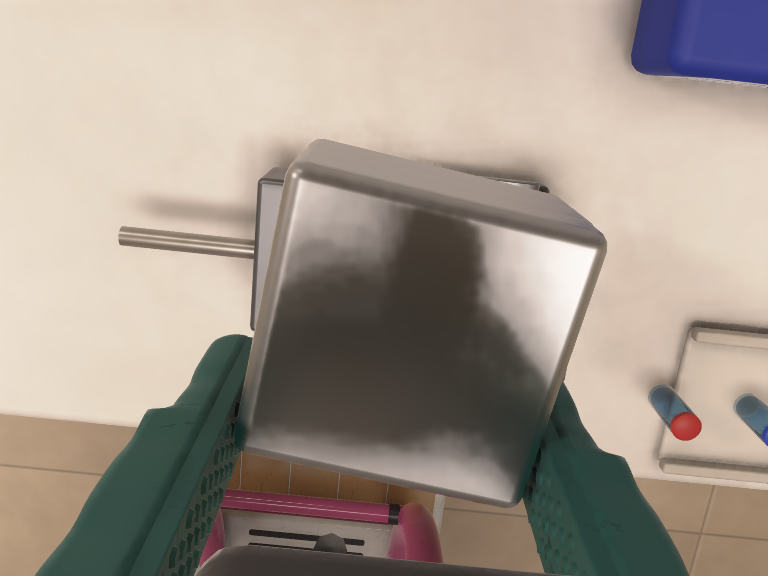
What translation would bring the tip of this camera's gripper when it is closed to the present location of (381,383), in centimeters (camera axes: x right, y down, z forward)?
(-0.1, -0.6, -4.2)

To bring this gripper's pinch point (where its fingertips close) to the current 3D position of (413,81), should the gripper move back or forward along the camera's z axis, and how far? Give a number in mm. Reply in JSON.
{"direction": "forward", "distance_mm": 353}

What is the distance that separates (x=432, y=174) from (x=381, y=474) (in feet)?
0.185

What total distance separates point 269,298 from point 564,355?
5.1cm

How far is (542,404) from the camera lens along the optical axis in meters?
0.126

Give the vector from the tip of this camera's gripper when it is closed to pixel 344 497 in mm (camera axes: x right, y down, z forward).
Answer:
(-74, 372, 1187)

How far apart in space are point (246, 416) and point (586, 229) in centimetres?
6.7

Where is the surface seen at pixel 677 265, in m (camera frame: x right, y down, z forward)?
(0.228, -0.017, 0.559)

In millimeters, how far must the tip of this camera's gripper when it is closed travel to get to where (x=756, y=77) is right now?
381

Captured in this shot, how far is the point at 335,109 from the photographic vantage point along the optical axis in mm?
527

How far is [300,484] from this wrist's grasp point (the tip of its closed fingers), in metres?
1.239

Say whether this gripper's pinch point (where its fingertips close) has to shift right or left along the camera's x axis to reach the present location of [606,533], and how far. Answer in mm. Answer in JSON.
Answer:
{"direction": "right", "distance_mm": 33}

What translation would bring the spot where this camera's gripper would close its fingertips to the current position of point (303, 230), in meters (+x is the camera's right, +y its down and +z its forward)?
(-0.013, -0.032, -0.050)

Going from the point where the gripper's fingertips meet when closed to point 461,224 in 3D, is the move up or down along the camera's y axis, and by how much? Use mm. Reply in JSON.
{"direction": "up", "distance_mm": 32}

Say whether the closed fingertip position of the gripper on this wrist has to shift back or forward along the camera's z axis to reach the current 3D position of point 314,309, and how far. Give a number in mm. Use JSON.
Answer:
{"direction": "back", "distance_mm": 46}

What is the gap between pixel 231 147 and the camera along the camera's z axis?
1.759ft

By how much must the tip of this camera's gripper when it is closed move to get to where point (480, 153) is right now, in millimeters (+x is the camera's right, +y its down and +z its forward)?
(72, -122, 368)

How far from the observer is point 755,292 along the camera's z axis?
565 mm

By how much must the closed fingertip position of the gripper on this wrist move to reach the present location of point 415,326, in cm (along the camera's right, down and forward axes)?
(0.5, -1.6, -4.5)

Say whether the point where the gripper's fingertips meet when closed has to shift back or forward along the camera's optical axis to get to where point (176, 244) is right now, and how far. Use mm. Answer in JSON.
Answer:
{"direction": "forward", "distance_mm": 328}
